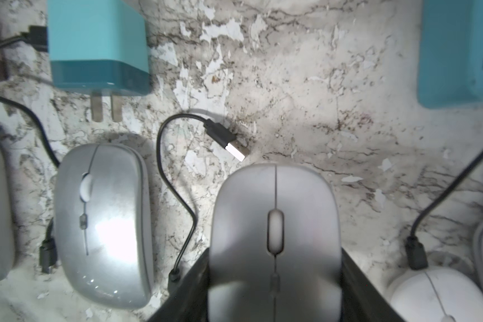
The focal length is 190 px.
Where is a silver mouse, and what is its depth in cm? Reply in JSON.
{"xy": [103, 218], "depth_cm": 10.9}
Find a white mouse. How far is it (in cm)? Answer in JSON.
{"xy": [435, 295], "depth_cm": 10.8}
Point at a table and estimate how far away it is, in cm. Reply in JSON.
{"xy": [319, 88], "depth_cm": 11.5}
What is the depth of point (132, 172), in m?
0.113
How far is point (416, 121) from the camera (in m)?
0.113
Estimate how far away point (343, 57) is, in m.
0.112
